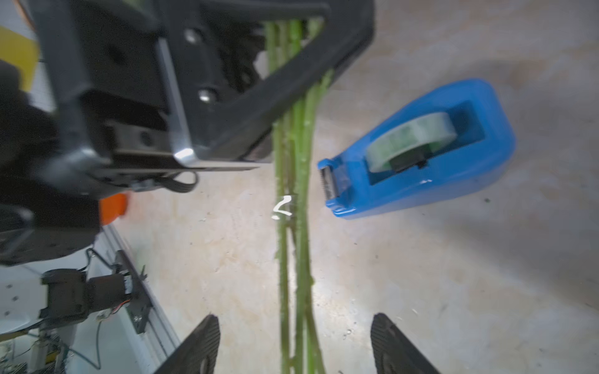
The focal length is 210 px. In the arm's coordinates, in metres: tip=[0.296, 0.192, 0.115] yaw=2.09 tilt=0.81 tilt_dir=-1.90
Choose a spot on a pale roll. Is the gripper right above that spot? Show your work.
Pale roll: pixel (412, 136)
Spot straight below the gripper: (298, 312)
Gap right in the image ≈ 0.045 m
Gap up in the image ≈ 0.083 m
Image right, in the arm's axes = (cos(yaw), sin(yaw)) = (cos(2.09), sin(2.09)) = (-0.496, 0.868)
Image up, in the arm's axes = (-sin(yaw), cos(yaw)) = (-0.868, -0.496)
Move = gap right × image right + gap up × image up = 0.045 × (-0.496, 0.868) + 0.083 × (-0.868, -0.496) = (-0.094, -0.002) m
New position = tip + move = (0.296, 0.192) + (-0.094, -0.002) = (0.202, 0.190) m
Length of the move = √((-0.094)² + (-0.002)²) = 0.094 m
Lined up (within 0.02 m)? 0.094 ≥ 0.02, so no
